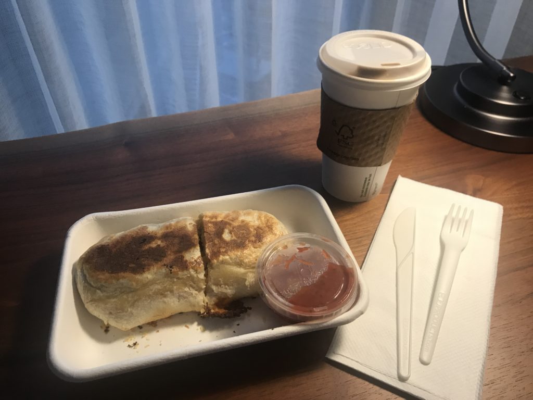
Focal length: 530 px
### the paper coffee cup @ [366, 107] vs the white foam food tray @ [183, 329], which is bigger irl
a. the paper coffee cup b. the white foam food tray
b

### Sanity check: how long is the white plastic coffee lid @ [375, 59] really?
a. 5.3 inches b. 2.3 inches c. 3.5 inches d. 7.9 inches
c

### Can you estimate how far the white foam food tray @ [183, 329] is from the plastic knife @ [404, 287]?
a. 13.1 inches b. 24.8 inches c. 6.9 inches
c

